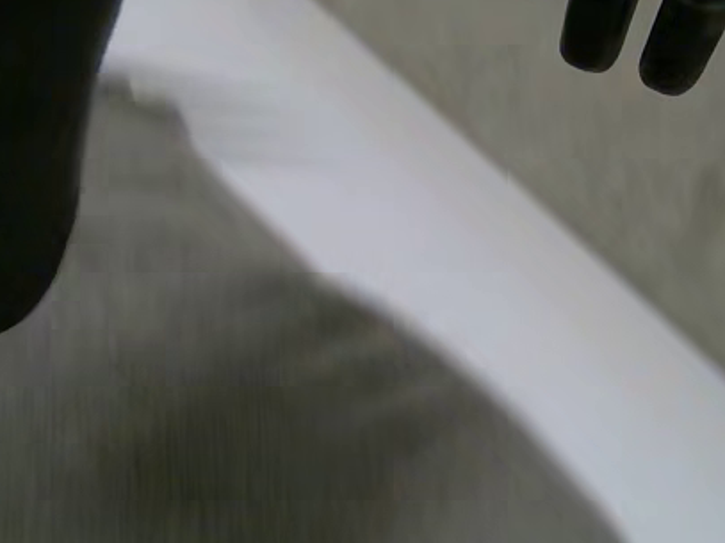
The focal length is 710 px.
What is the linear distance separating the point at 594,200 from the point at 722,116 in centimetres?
13.0

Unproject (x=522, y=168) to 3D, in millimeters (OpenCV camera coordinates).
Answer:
(158, -102, 684)

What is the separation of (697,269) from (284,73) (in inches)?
15.53

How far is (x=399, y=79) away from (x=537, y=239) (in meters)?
0.263

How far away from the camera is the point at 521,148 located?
68.4cm

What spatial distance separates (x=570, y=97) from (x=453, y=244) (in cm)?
23.2

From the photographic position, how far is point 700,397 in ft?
1.719

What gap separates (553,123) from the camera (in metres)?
0.661

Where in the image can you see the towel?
(179, 495)

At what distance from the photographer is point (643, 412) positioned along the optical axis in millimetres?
461

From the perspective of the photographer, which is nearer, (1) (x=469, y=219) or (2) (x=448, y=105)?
(1) (x=469, y=219)

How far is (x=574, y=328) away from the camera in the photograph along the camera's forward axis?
0.509 meters

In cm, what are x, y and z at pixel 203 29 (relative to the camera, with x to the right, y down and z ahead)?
(-13.4, -20.6, 59.1)

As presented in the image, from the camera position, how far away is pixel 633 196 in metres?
0.619

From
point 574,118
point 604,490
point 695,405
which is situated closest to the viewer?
point 604,490

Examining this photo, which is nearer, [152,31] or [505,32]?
[152,31]

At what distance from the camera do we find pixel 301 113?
576 mm

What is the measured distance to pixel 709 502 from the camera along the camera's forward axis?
41.7 cm
